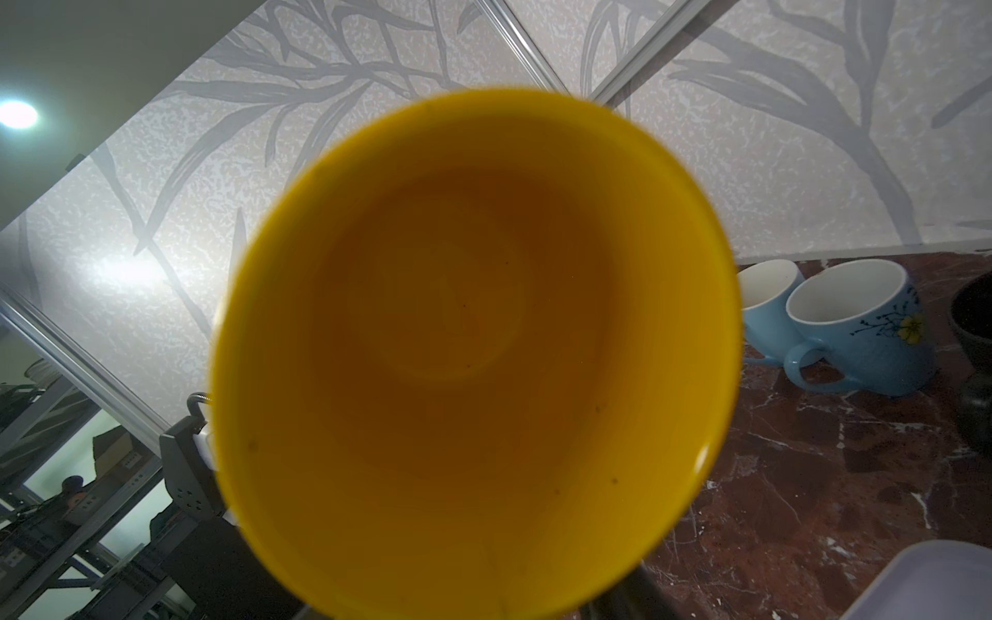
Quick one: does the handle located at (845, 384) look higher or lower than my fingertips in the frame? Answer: higher
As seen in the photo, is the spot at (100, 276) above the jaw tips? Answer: yes
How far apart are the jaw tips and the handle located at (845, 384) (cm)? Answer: 43.1 centimeters
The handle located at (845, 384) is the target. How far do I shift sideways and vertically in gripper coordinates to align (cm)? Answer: right: 35.7 centimeters and down: 12.3 centimeters
